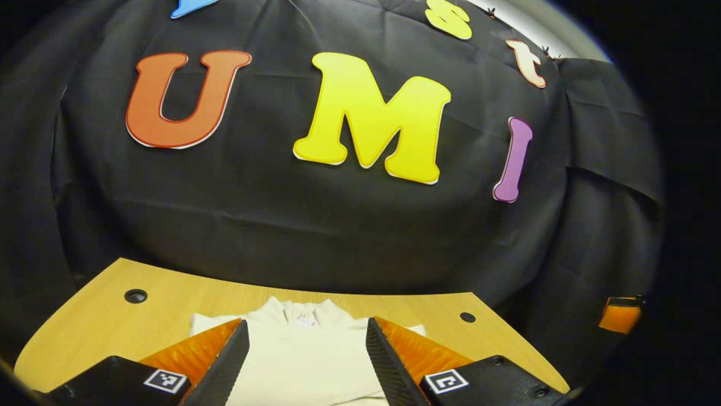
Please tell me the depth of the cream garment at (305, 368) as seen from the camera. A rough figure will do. 274mm.
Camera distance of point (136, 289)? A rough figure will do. 304mm.
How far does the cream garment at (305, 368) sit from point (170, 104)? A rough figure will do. 645mm.
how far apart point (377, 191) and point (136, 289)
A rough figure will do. 578mm.
